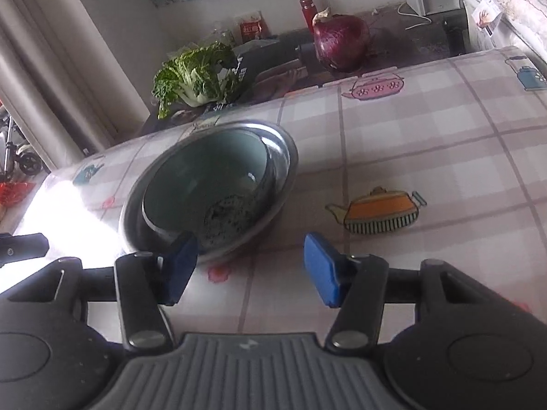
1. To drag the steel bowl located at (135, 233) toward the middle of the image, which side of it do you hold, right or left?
right
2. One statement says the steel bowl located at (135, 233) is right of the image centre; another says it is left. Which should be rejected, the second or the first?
the first
